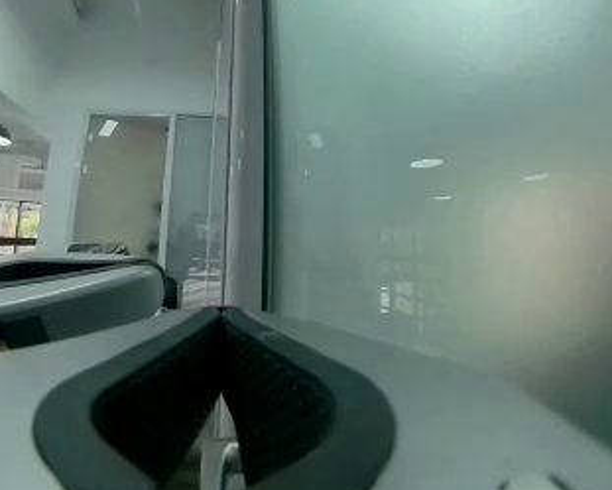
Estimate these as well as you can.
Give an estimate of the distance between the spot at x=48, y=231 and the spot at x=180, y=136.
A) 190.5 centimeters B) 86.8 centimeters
A
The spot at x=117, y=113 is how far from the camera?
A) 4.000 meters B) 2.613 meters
B
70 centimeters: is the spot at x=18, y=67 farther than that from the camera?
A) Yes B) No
A
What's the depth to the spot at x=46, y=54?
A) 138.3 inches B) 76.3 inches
B
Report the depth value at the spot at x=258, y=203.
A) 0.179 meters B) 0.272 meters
B
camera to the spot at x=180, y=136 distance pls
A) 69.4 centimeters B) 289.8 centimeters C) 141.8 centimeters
B
